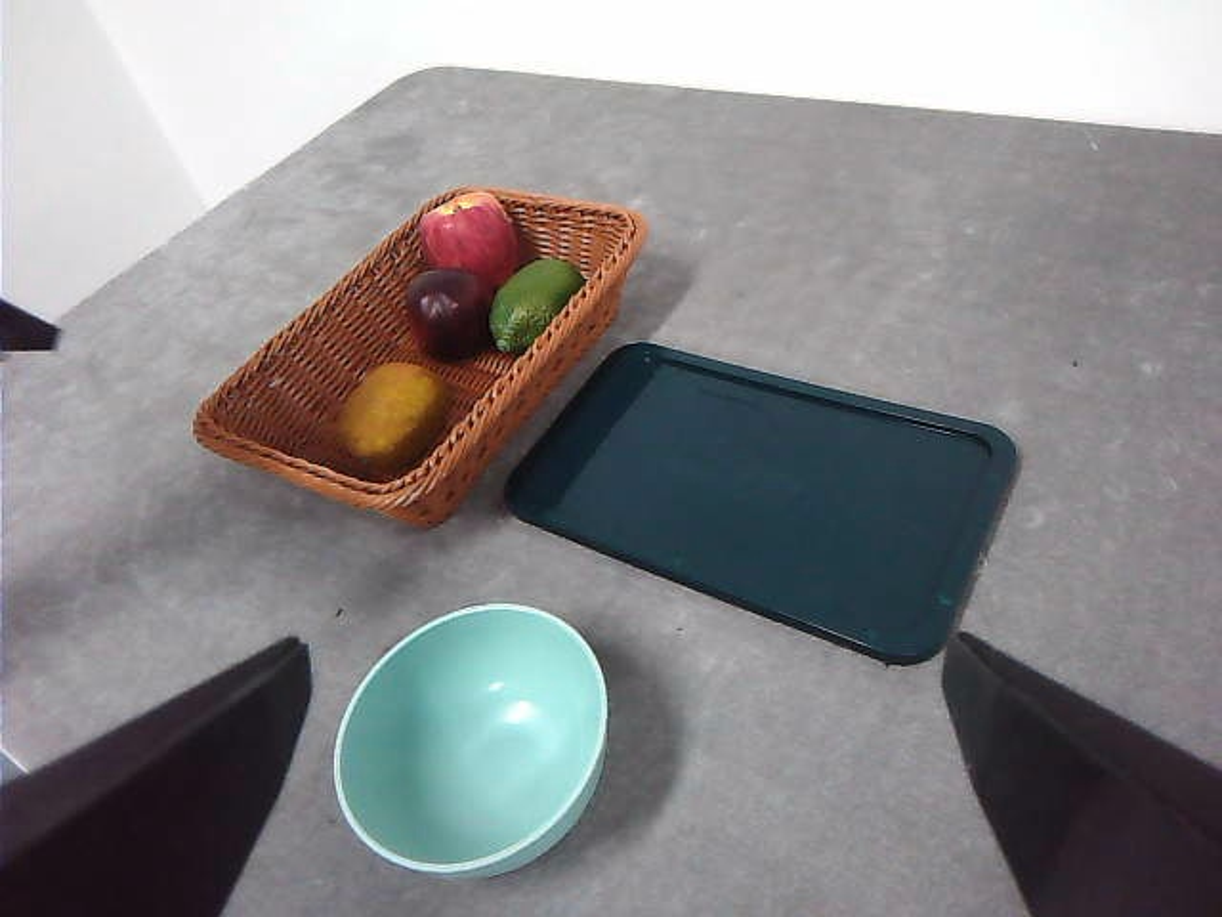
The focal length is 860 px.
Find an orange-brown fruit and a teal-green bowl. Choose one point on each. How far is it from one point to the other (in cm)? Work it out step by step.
Orange-brown fruit: at (392, 417), depth ≈ 52.1 cm
Teal-green bowl: at (472, 740), depth ≈ 41.6 cm
Difference in the image plane ≈ 17.4 cm
Depth difference = 52.1 − 41.6 = 10.5 cm
Straight-line distance = √(difference in the image plane² + depth difference²) = √(17.4² + 10.5²) = 20.3 cm
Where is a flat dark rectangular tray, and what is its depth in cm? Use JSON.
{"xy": [764, 497], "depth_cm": 48.8}
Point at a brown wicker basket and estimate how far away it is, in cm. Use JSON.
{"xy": [287, 392], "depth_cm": 58.2}
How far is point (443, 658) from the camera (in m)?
0.416
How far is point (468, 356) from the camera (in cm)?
60.5
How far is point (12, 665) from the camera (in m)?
0.506
